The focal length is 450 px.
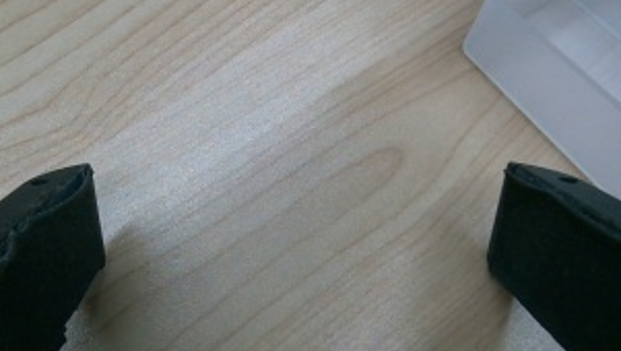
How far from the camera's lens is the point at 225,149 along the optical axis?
10.8 cm

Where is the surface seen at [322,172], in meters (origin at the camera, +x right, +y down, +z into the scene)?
(0.003, -0.001, 0.108)

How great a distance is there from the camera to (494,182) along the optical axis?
11.2 cm

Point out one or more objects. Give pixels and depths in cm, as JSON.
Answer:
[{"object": "box", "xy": [613, 52], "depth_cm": 13.5}]

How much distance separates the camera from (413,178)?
0.110 meters

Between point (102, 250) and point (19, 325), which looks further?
point (102, 250)

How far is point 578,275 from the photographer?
70 millimetres

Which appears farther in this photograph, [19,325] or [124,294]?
[124,294]

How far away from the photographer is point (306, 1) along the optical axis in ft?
0.435

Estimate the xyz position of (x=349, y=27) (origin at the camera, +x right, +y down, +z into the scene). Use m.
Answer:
(0.011, -0.041, 0.130)

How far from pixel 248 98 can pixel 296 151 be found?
0.020m

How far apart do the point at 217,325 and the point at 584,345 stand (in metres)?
0.064

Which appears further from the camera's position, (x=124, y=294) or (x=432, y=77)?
(x=432, y=77)

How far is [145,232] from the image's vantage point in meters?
0.097

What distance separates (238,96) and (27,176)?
5.5 centimetres

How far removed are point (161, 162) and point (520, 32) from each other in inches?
3.59

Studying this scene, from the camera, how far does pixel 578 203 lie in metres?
0.070

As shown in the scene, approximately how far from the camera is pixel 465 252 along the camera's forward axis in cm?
10.3
